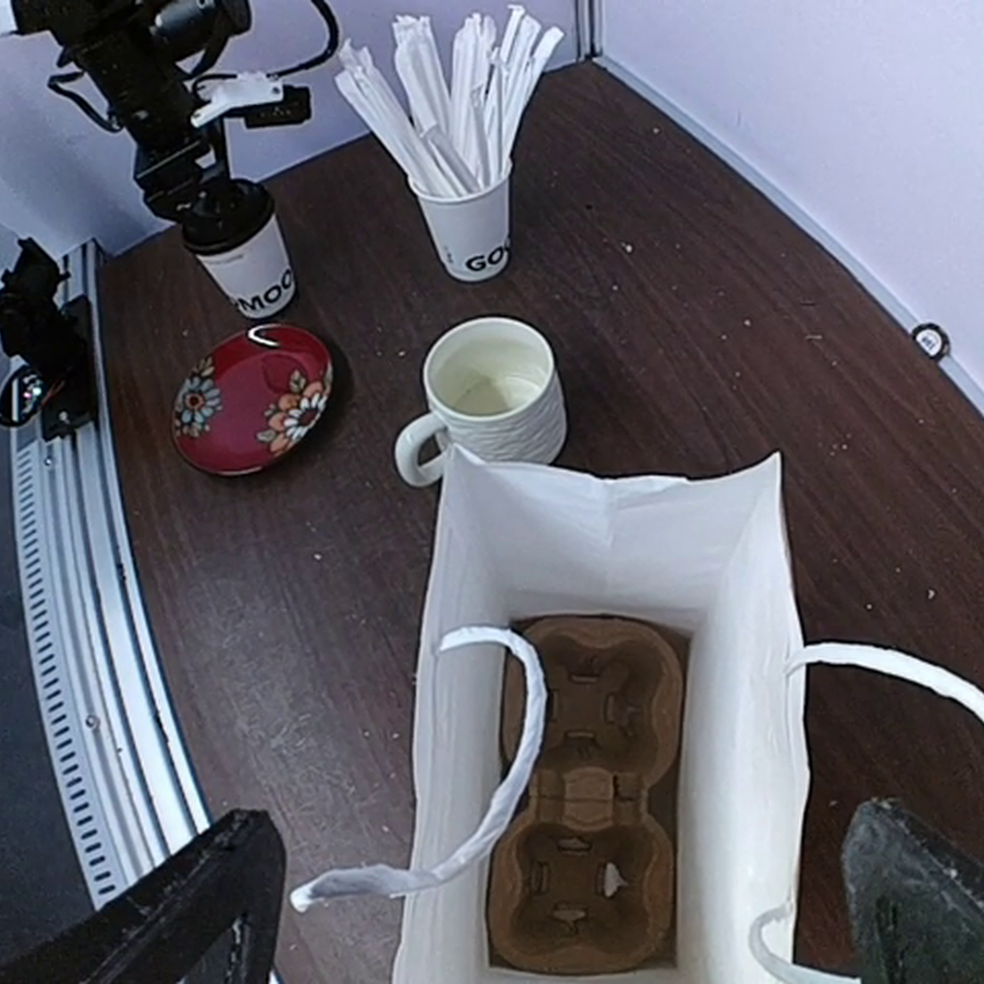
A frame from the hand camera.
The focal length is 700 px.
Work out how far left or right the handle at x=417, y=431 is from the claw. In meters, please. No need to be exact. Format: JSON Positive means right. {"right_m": -0.10}
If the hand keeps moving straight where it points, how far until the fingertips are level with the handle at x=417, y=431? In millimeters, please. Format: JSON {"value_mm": 379}
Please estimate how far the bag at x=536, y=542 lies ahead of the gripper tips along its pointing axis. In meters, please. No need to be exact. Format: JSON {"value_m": 0.19}
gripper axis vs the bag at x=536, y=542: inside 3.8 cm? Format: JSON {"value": false}
